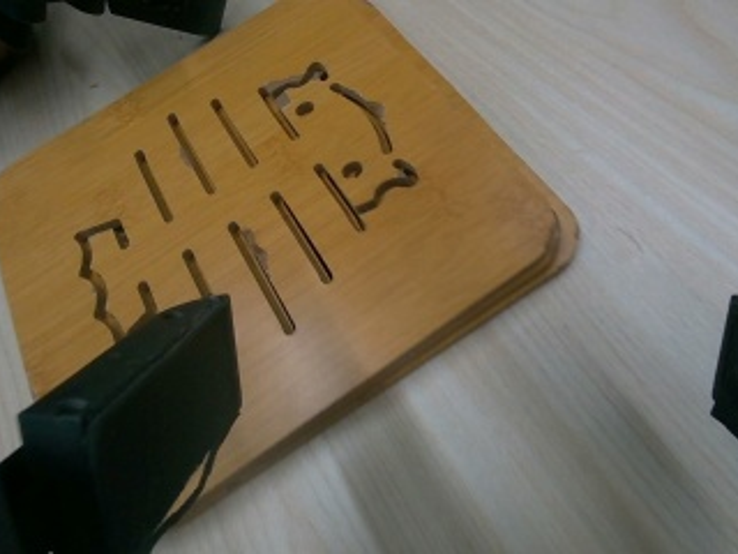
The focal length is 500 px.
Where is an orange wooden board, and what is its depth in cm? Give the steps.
Position in the image: (296, 181)
Endpoints: (31, 382), (468, 106)
Size in the image = √((468 − 31)² + (382 − 106)²) = 517 px
Actual size ≈ 14.0 cm
Distance = focal length × actual size / size in the image = 500 × 14.0 / 517 = 13.5 cm
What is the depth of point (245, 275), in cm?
13.3
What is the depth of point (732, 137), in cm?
14.2
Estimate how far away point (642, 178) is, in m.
0.14
